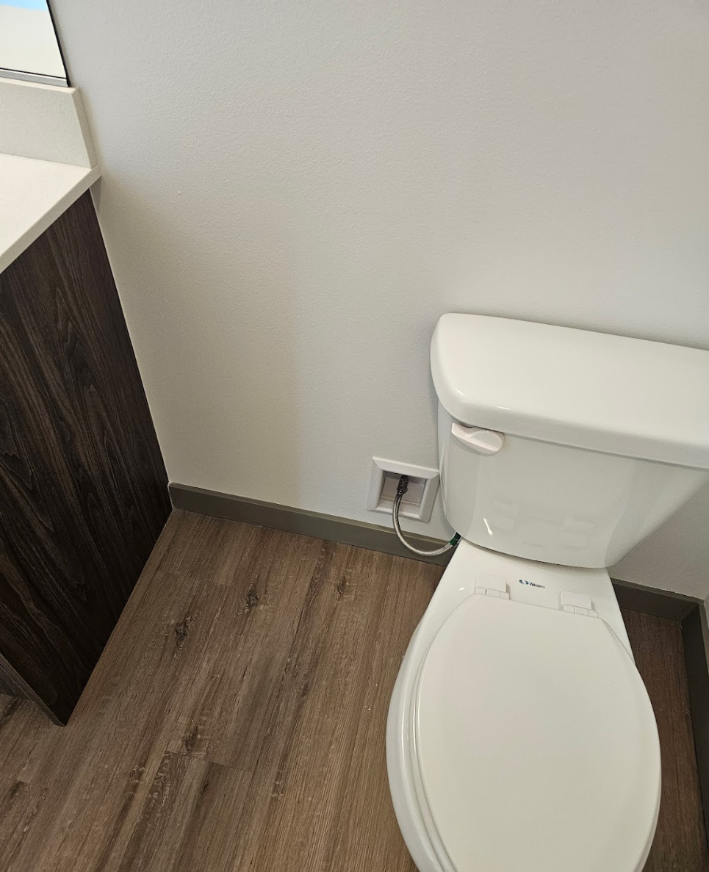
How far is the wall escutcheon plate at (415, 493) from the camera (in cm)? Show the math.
Opposite edges: (370, 483), (435, 497)
Actual span ≈ 13.9 cm
Span in pixels = √((435 - 370)² + (497 - 483)²) = 66 px
Focal length ≈ 630 px
Depth = focal length × actual span / span in pixels = 630 × 13.9 / 66 = 132.7 cm
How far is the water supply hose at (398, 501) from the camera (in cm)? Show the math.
Opposite edges: (398, 480), (456, 547)
Actual span ≈ 18.0 cm
Span in pixels = √((456 - 398)² + (547 - 480)²) = 89 px
Depth = focal length × actual span / span in pixels = 630 × 18.0 / 89 = 127.4 cm
